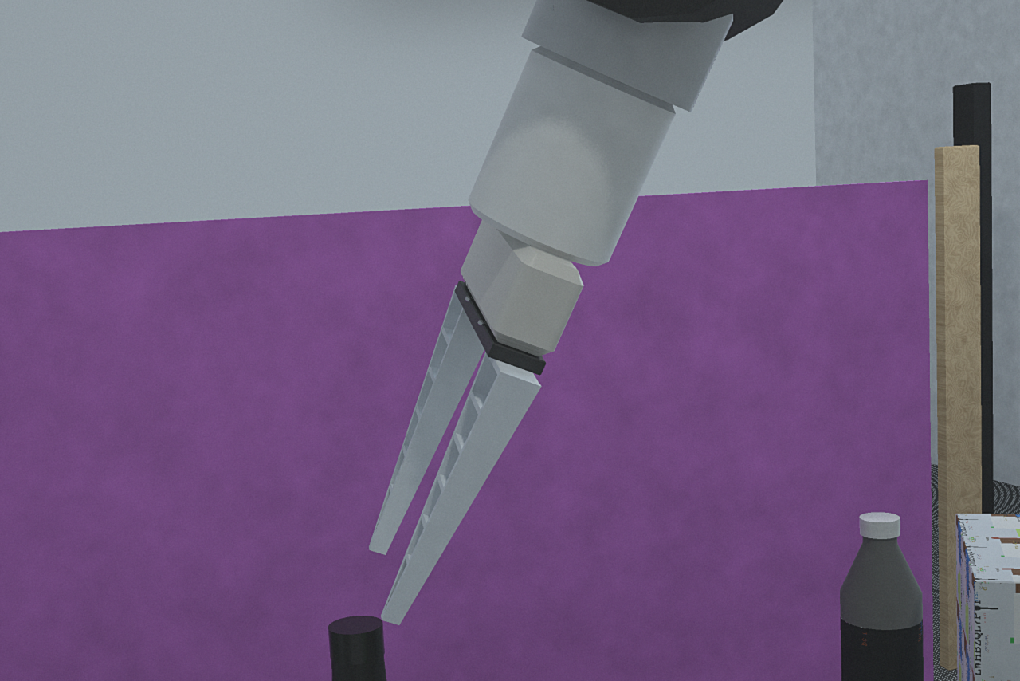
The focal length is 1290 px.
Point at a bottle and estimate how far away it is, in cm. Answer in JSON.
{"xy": [880, 608], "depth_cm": 97.4}
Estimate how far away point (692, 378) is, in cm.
126.1
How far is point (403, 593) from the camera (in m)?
0.53
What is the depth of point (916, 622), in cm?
98.2
